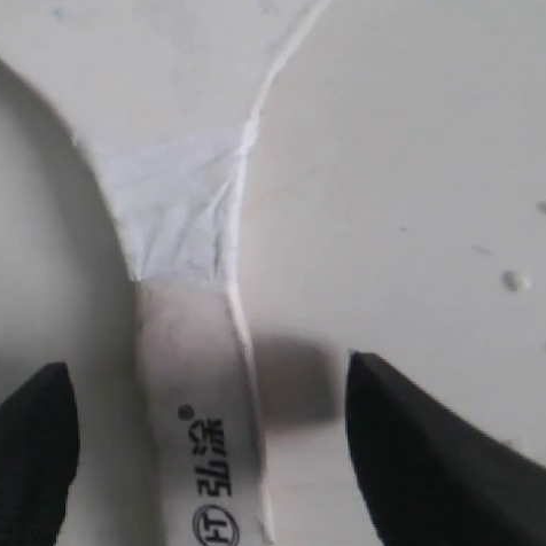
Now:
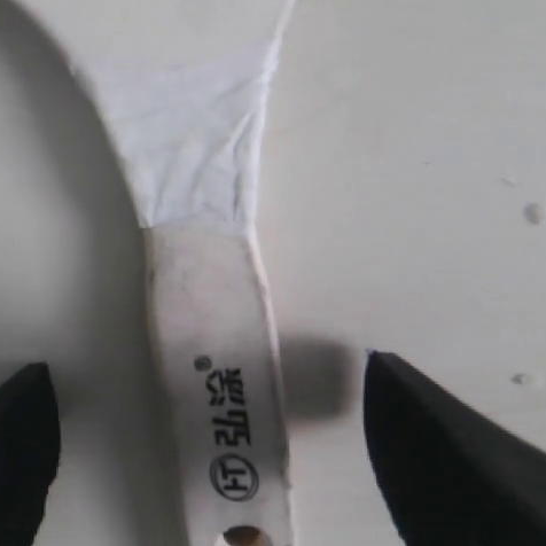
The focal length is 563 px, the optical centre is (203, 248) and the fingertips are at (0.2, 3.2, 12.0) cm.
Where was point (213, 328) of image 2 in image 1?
[196, 378]
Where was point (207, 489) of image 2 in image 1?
[189, 539]
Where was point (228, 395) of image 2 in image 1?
[210, 445]
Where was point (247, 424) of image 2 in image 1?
[227, 475]
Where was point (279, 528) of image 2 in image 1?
out of view
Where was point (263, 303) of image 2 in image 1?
[242, 356]
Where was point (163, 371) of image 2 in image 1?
[150, 416]
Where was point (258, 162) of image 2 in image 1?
[237, 224]
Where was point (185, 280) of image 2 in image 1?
[170, 331]
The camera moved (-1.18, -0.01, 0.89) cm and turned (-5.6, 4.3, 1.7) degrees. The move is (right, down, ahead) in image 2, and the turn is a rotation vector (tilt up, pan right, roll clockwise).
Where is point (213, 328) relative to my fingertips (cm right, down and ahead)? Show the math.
Same point in image 1: (196, 378)
Lens distortion: small
Without the rotation = (196, 378) rotated by (5.6, -4.3, -1.7) degrees = (157, 322)
Parallax in x = 157 - 213 = -56 px
Pixels from centre = 157 - 203 = -46 px
Depth = (focal length × move right - pixels from centre × move ahead) / parallax = (563 × (-1.18) - (-46) × 0.89) / (-56) = (-664.34 - (-40.94)) / (-56) = -623.4 / (-56) = 11.1 cm
Right of the camera = (x - centre x) × depth / focal length = (213 - 203) × 11.1 / 563 = 0.2 cm
Down from the camera = (y - centre y) × depth / focal length = (328 - 248) × 11.1 / 563 = 1.6 cm
From the fingertips = (right, down, depth) - fingertips = (0.2, 1.6, 11.1) - (0.2, 3.2, 12.0) = (0.0, -1.6, -0.9) cm
Between the fingers? no
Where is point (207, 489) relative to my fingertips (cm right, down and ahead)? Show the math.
Same point in image 1: (189, 539)
Lens distortion: small
Without the rotation = (189, 539) rotated by (5.6, -4.3, -1.7) degrees = (156, 474)
Parallax in x = 156 - 207 = -51 px
Pixels from centre = 156 - 203 = -47 px
Depth = (focal length × move right - pixels from centre × move ahead) / parallax = (563 × (-1.18) - (-47) × 0.89) / (-51) = (-664.34 - (-41.83)) / (-51) = -622.51 / (-51) = 12.2 cm
Right of the camera = (x - centre x) × depth / focal length = (207 - 203) × 12.2 / 563 = 0.1 cm
Down from the camera = (y - centre y) × depth / focal length = (489 - 248) × 12.2 / 563 = 5.2 cm
From the fingertips = (right, down, depth) - fingertips = (0.1, 5.2, 12.2) - (0.2, 3.2, 12.0) = (-0.1, 2.0, 0.2) cm
Between the fingers? no
